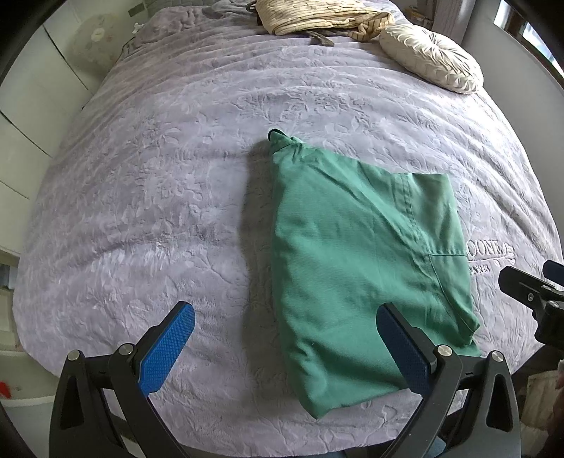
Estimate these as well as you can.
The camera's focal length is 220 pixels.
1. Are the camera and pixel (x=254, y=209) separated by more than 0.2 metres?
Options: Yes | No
Yes
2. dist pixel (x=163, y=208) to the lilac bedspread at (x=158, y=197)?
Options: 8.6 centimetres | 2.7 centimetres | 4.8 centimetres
2.7 centimetres
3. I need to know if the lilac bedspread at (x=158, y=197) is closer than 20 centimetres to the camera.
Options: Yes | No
No
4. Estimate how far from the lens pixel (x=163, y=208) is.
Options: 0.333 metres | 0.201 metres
0.333 metres
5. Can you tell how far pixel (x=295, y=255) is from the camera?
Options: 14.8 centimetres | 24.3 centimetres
24.3 centimetres
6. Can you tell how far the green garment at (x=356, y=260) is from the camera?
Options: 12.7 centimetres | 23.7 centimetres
23.7 centimetres
